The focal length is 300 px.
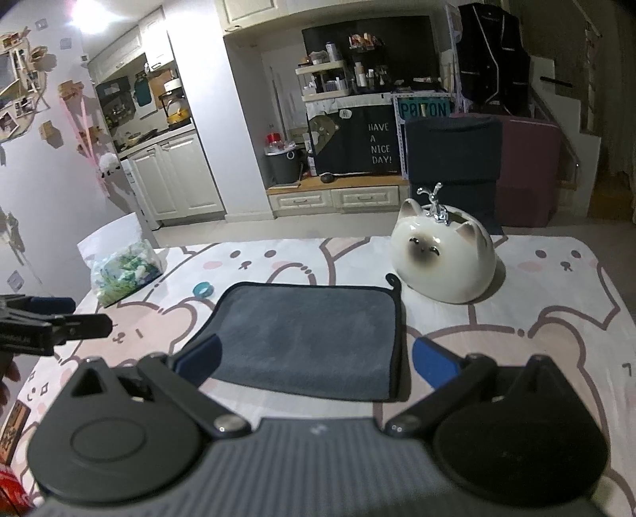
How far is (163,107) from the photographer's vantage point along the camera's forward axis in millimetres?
2093

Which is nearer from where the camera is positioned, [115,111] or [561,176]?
[561,176]

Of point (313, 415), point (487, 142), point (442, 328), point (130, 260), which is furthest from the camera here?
point (487, 142)

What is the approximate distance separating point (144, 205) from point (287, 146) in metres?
1.640

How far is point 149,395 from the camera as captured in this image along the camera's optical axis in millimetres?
76

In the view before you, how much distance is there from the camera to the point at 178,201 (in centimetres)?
250.4

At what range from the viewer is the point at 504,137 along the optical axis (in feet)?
4.303

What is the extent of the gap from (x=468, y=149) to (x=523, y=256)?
689mm

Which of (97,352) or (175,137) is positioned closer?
(97,352)

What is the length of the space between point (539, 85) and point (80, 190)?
2461mm

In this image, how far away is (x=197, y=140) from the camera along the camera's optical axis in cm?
204.7

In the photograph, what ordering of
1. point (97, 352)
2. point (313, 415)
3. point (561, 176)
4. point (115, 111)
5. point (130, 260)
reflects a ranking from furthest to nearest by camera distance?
point (115, 111) > point (561, 176) > point (130, 260) > point (97, 352) > point (313, 415)

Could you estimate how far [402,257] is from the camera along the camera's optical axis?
1.413 feet

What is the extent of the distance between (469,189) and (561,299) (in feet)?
2.690

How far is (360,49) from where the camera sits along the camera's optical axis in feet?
4.957

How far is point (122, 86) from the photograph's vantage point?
212.7cm

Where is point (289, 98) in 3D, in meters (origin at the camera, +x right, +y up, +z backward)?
(-0.229, 1.411, -2.132)

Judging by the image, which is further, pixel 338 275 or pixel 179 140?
pixel 179 140

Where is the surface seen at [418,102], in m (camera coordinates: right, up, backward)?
(0.635, 1.060, -1.565)

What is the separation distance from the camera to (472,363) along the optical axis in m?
0.081

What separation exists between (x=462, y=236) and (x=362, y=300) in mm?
173

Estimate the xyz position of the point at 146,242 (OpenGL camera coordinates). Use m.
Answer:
(-0.403, 0.066, -0.609)

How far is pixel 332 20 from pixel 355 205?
57.63 inches
